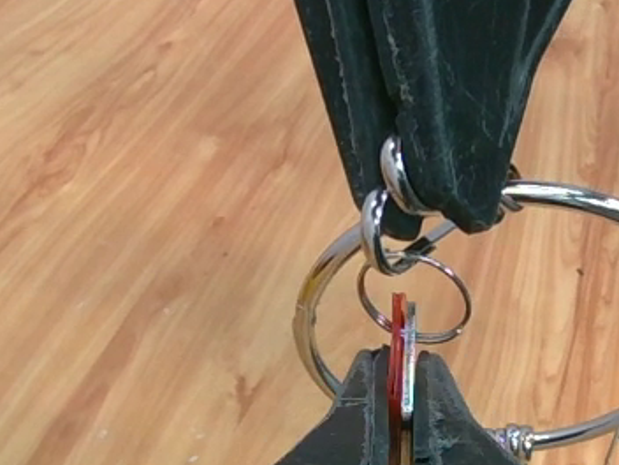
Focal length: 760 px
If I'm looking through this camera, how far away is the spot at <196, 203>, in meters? Close to 0.427 m.
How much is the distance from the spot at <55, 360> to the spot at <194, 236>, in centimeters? I'd say 9.4 cm.
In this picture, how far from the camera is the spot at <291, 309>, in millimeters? 371 mm, roughly.
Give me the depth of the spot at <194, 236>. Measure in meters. It's roughly 0.408 m from the lens.
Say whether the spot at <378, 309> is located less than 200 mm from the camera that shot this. no
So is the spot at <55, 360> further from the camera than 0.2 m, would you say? yes
